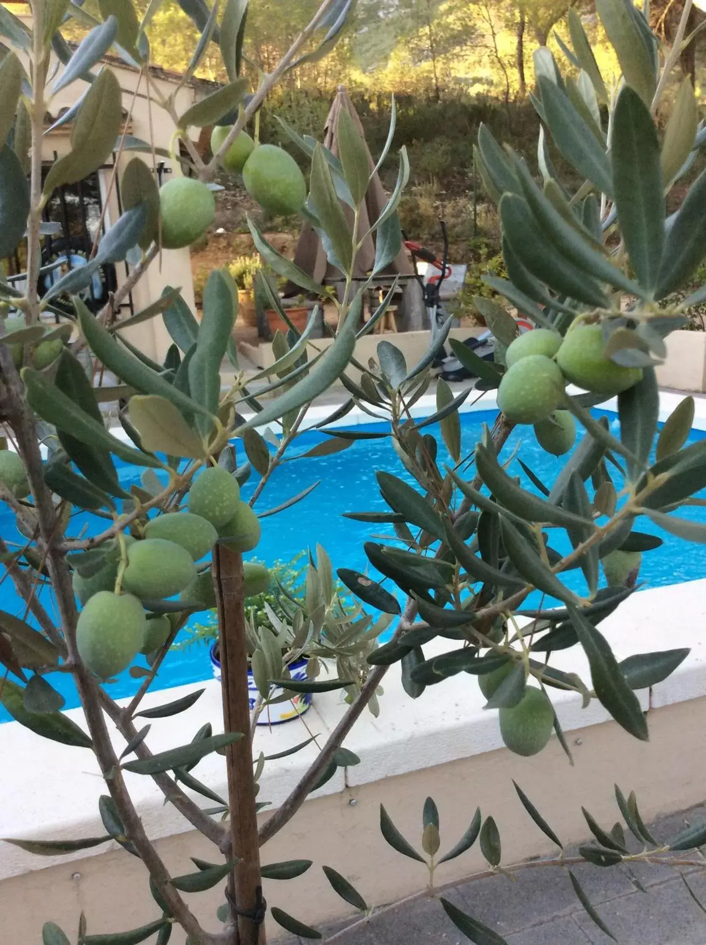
> Give an estimate of the distance between the surface at <691, 237> and the olive leaf at <637, 185>.
2.4 centimetres
> How far does the camera sit from the olive leaf at <637, 185>?
36.6 centimetres
> What's the camera depth reading for the surface at <691, 237>?
37.0 centimetres
> Quick one: depth of the surface at <287, 200>?
43.2 centimetres
> The surface at <168, 434> vs the surface at <405, 565>: is the first one farther from the camera? (yes/no)
no
> how far between the surface at <405, 565> and the surface at <287, 200>
14.7 centimetres
